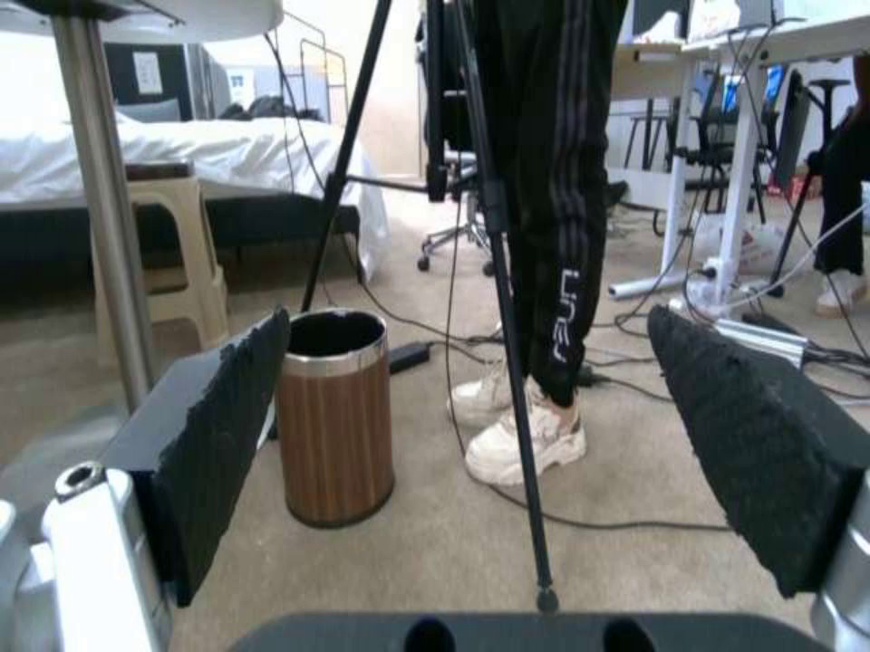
Operator: What is the true 3D distance from the brown cylindrical bin at (333, 386) to the wooden stool at (191, 291)?
Robot: Estimated: 99.4cm.
Operator: I need the width of the brown cylindrical bin.
Robot: 20.1cm
